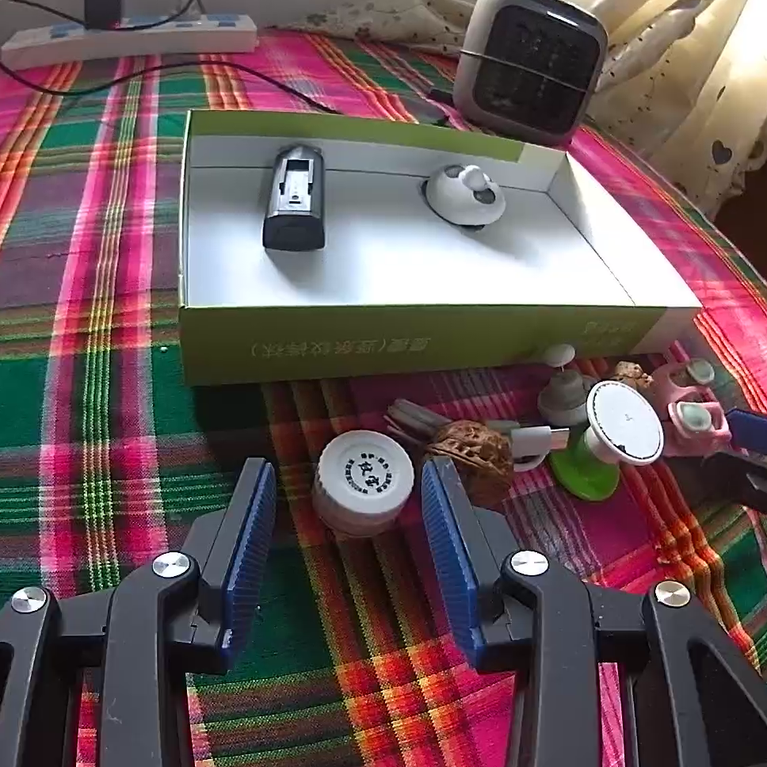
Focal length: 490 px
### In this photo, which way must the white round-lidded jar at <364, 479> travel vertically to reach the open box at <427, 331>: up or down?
up

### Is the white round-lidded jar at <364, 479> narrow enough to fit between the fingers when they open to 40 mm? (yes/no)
yes

